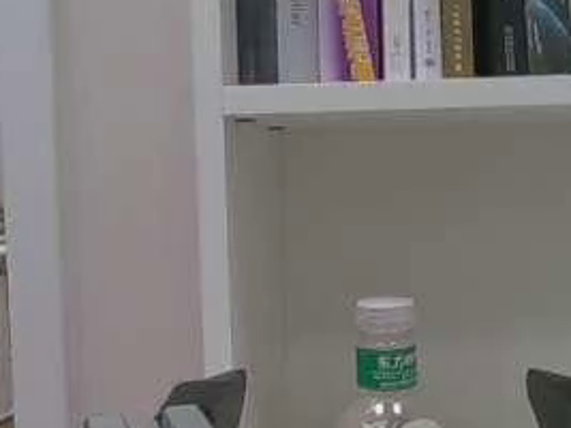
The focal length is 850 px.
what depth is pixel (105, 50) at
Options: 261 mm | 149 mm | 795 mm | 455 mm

795 mm

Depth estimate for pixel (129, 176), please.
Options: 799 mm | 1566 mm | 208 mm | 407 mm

799 mm

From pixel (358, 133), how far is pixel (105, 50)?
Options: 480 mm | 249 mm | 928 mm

249 mm

